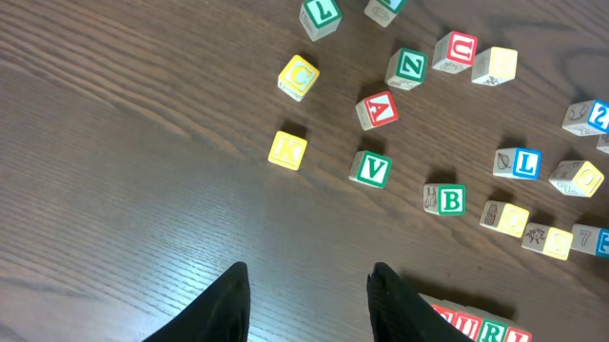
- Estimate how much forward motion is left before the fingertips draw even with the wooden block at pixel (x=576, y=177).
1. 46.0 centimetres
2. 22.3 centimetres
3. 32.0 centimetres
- 2
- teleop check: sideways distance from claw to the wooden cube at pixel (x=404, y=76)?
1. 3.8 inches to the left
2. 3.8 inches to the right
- 2
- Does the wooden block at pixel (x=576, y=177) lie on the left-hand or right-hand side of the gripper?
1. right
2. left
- 1
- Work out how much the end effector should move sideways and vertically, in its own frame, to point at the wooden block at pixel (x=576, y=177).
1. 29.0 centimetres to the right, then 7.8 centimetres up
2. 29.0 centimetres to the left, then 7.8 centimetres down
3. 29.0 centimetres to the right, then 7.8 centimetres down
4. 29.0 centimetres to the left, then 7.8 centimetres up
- 3
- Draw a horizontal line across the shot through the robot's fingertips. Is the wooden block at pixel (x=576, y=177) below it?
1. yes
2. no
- 2
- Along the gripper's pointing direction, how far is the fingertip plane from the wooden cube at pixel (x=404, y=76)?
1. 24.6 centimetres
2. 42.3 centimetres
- 1
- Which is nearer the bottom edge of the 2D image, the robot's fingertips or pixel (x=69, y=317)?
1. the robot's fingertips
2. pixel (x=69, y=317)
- 2
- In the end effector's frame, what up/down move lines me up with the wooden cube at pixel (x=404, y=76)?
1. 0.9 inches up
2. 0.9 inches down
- 1
